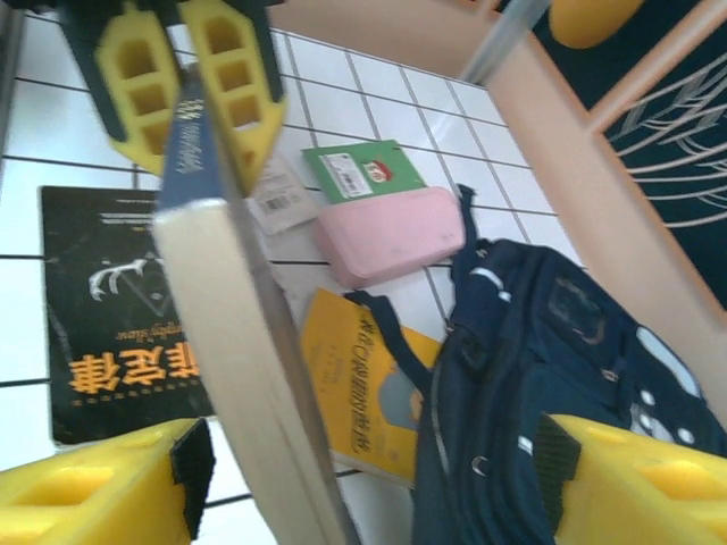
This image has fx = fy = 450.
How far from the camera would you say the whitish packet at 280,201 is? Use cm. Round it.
Close to 47 centimetres.
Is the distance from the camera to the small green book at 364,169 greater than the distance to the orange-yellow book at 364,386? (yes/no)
yes
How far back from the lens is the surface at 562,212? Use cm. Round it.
The camera is 72 centimetres from the surface at 562,212.
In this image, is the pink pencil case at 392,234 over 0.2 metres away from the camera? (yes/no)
yes
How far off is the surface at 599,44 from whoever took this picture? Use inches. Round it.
Somewhere near 27 inches.
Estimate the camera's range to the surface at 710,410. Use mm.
Roughly 535 millimetres.
